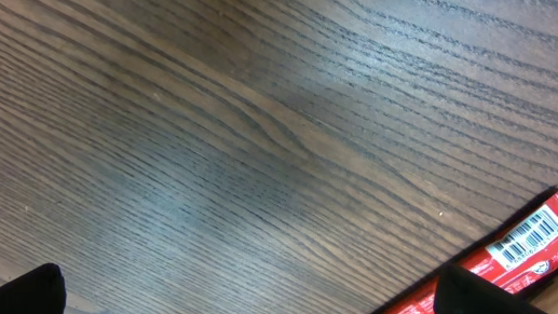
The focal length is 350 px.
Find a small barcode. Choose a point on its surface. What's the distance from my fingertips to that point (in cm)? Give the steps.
Where the fingertips would meet: at (240, 283), depth ≈ 9.5 cm
Small barcode: at (534, 233), depth ≈ 16.4 cm
Ahead = object depth - fingertip depth = 16.4 - 9.5 = 6.9 cm
Right of the fingertips ≈ 13.8 cm
Down from the fingertips ≈ 0.1 cm
Total distance = sqrt(ahead^2 + right^2 + down^2) = sqrt(6.9^2 + 13.8^2 + 0.1^2) = 15.4 cm
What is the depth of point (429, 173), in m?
0.165
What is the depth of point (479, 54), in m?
0.145
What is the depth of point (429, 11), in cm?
14.1
